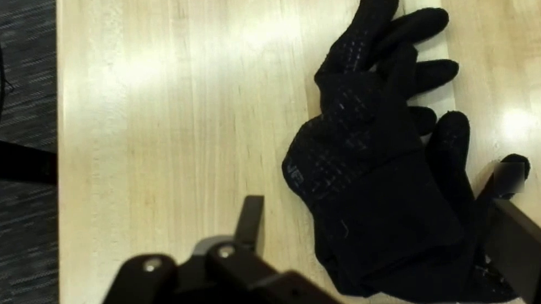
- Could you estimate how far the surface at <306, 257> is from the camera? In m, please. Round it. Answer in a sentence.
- In this image, the depth of the surface at <306, 257> is roughly 0.28 m.
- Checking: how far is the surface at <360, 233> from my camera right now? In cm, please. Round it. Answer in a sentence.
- The estimated depth of the surface at <360, 233> from the camera is 24 cm.
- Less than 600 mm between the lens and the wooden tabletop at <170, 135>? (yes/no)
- Yes
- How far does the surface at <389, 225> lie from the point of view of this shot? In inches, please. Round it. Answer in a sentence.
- Seen from the camera, the surface at <389, 225> lies at a depth of 9 in.
